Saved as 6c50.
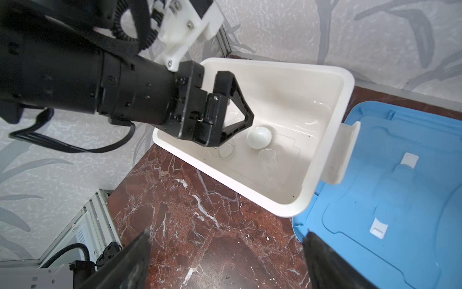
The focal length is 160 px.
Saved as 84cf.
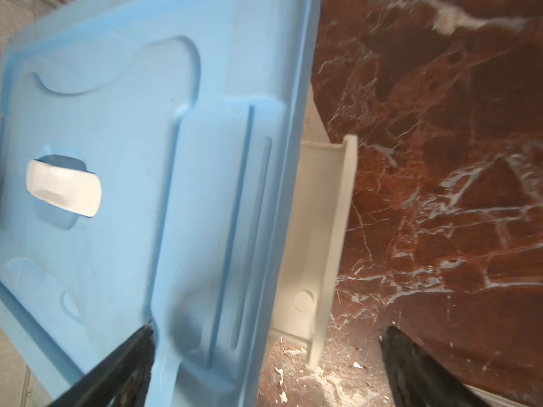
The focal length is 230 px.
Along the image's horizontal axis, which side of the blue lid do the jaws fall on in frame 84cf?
right
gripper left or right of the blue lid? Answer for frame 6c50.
left
